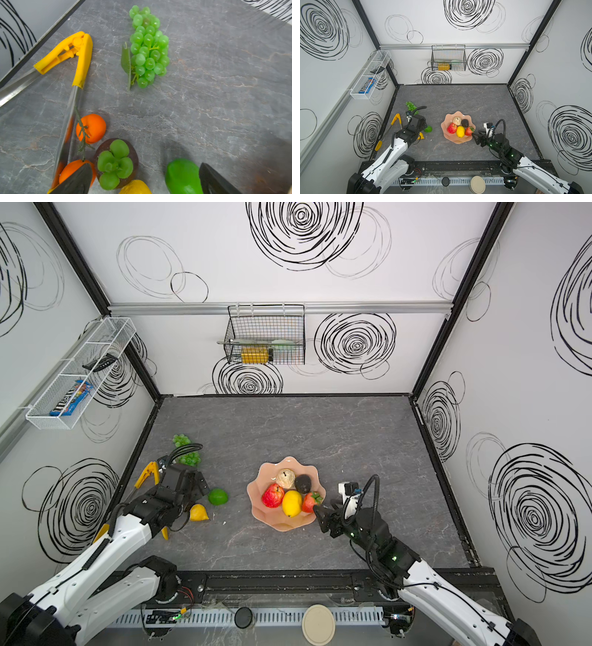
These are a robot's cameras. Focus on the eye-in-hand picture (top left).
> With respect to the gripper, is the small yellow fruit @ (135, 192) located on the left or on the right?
Left.
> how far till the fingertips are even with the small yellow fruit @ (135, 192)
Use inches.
0.9 inches.
